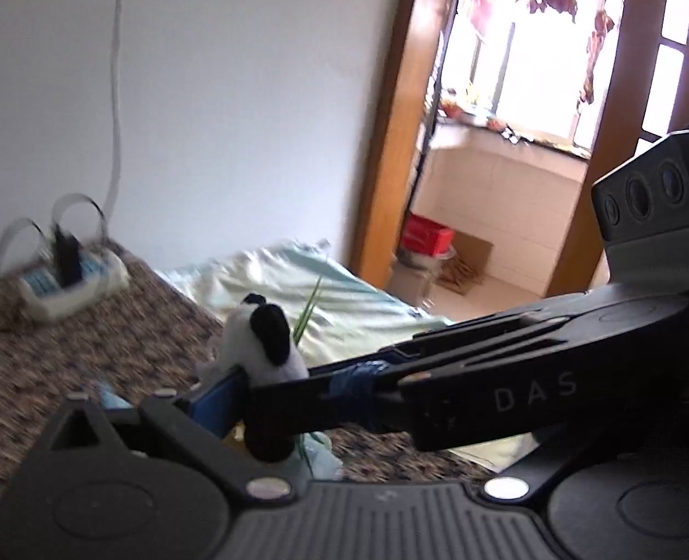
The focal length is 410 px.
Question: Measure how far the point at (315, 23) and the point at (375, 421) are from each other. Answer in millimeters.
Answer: That's roughly 1083 millimeters.

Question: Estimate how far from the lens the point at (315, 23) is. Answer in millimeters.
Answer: About 918 millimeters.

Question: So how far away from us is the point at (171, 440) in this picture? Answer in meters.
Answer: About 0.077 meters.

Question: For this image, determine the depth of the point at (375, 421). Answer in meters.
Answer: 0.113 meters from the camera.

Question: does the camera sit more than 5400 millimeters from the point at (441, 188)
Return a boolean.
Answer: false

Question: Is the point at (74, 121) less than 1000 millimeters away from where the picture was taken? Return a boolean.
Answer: true

